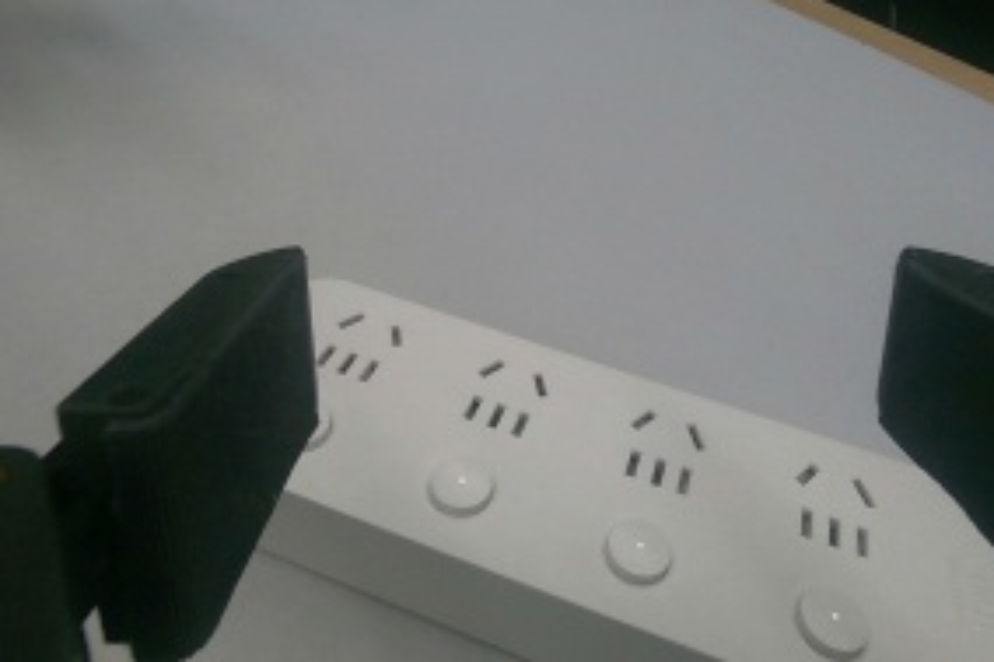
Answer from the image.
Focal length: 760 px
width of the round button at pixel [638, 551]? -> 14 millimeters
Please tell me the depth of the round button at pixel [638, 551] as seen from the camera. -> 166 millimeters
